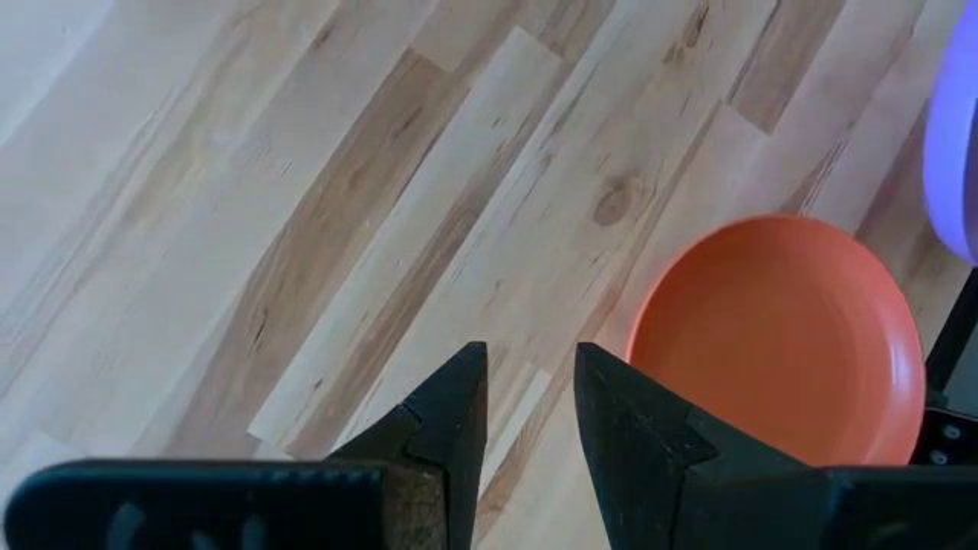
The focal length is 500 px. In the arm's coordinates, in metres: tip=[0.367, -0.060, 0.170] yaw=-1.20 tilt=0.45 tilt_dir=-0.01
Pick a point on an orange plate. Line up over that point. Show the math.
Orange plate: at (775, 336)
Spot straight below the gripper: (456, 333)
Error right in the image: about 0.207 m
Error up in the image: about -0.004 m
Image right, in the arm's axes = (cos(yaw), sin(yaw)) = (cos(-1.20), sin(-1.20)) = (0.362, -0.932)
Image up, in the arm's axes = (-sin(yaw), cos(yaw)) = (0.932, 0.362)
Move = error right * image right + error up * image up = 0.207 * (0.362, -0.932) + (-0.004) * (0.932, 0.362) = (0.071, -0.194) m
Goal = tip + move = (0.367, -0.060) + (0.071, -0.194) = (0.438, -0.254) m
Length of the move = sqrt(0.071^2 + (-0.194)^2) = 0.207 m
Lined up before the move (within 0.02 m)? 0.207 >= 0.02, so no
